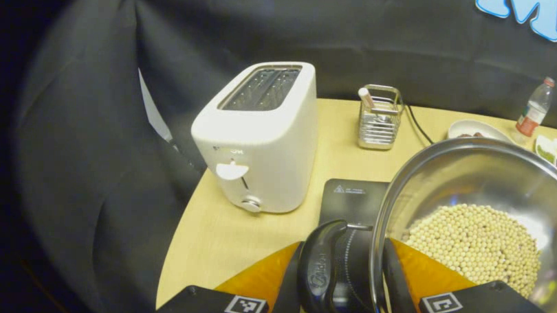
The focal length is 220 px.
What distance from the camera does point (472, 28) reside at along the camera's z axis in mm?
289

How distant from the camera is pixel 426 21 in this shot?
333mm

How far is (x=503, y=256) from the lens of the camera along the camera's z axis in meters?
0.118

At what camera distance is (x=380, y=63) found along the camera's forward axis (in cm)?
45.3

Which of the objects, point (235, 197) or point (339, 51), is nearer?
point (235, 197)

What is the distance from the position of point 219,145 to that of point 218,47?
0.418 m

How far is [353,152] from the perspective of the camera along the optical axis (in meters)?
0.422

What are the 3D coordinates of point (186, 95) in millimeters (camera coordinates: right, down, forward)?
(-305, -210, 635)

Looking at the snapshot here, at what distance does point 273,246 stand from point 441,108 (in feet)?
1.951

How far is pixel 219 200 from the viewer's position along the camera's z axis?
0.389 m

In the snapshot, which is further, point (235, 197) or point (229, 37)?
point (229, 37)

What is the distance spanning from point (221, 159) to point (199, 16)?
1.539 feet

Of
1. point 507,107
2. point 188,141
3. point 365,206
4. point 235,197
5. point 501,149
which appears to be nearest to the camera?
point 501,149

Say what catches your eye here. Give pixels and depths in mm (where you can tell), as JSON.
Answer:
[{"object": "steel pot", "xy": [485, 186], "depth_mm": 171}, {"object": "black induction cooktop", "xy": [354, 198], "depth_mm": 286}, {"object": "white toaster", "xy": [257, 136], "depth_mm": 235}, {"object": "wire holder", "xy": [379, 121]}]

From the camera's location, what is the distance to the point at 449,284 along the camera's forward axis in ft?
0.208

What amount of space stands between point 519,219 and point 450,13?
0.532m

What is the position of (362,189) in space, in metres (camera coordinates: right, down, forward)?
(0.118, 0.055, 0.294)

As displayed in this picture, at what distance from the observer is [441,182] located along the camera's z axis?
0.182m
